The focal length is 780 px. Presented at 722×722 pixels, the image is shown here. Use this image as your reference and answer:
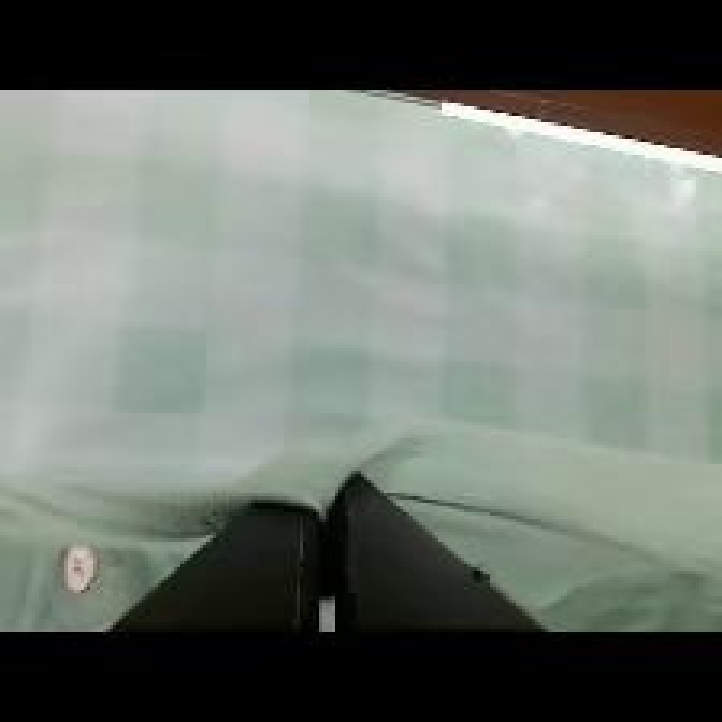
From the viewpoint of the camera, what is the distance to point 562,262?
41.4 centimetres

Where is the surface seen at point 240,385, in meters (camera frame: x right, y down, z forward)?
(-0.044, 0.005, 0.357)

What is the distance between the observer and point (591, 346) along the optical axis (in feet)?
1.341

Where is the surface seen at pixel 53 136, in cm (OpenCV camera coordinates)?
(-12.8, -10.7, 35.0)

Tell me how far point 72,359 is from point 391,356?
148 millimetres

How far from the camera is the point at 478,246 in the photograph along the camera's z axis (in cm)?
40.0

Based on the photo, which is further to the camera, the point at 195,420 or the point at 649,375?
the point at 649,375

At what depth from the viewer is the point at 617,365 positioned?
411 mm

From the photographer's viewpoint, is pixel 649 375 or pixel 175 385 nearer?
pixel 175 385

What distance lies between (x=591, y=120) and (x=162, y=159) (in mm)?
236

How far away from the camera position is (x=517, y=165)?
1.362ft

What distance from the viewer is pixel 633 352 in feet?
1.362

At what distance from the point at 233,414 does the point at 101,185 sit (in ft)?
0.395

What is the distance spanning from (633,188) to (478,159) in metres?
0.096

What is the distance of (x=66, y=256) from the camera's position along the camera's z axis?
13.51 inches

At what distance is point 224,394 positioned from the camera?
13.95 inches

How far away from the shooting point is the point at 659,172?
1.439 ft

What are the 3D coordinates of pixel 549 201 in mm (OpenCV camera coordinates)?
(115, -93, 419)

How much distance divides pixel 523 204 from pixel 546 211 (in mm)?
14

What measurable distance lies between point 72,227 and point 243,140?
0.091 meters
